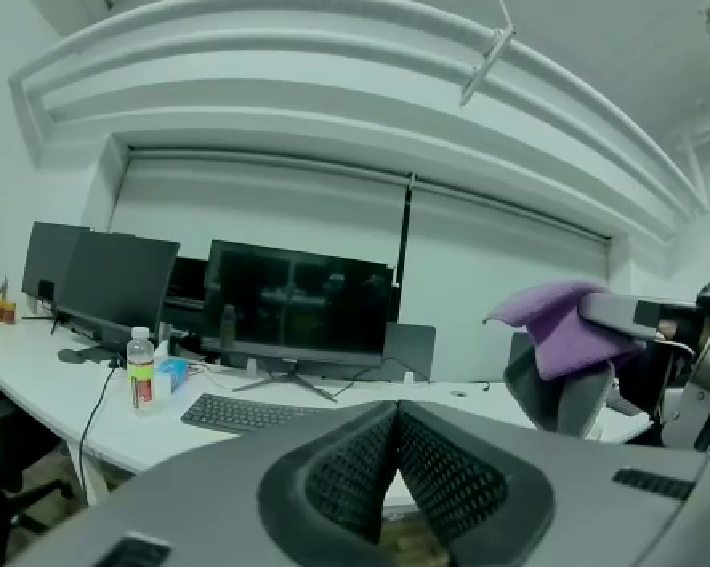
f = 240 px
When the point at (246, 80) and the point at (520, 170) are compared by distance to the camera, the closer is the point at (246, 80).
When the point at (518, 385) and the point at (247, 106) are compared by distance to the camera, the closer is the point at (518, 385).
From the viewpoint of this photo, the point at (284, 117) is 41.9 inches away.
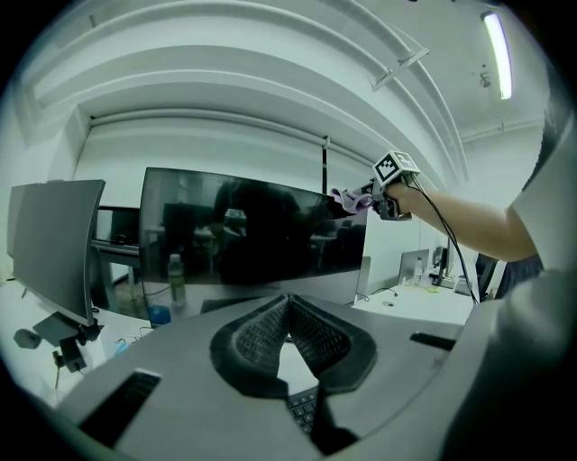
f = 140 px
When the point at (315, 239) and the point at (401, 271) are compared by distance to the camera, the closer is the point at (315, 239).
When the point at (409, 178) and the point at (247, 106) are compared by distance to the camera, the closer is the point at (409, 178).
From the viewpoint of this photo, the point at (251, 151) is 28.3 inches away.
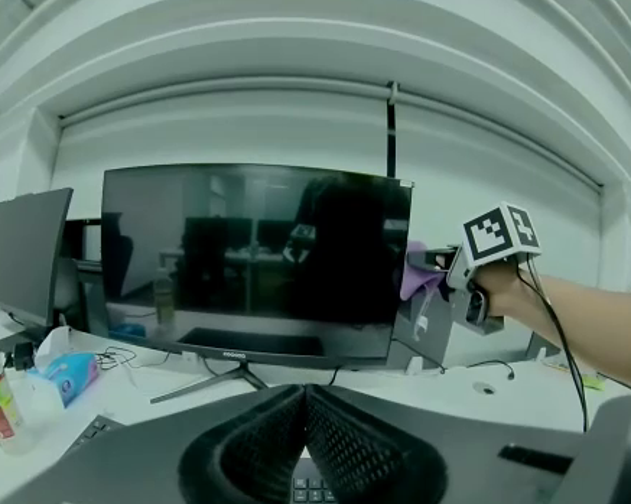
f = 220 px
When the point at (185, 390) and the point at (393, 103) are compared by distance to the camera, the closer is the point at (185, 390).
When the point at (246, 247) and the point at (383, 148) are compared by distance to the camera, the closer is the point at (246, 247).
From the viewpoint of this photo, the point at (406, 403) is 16.3 inches away.
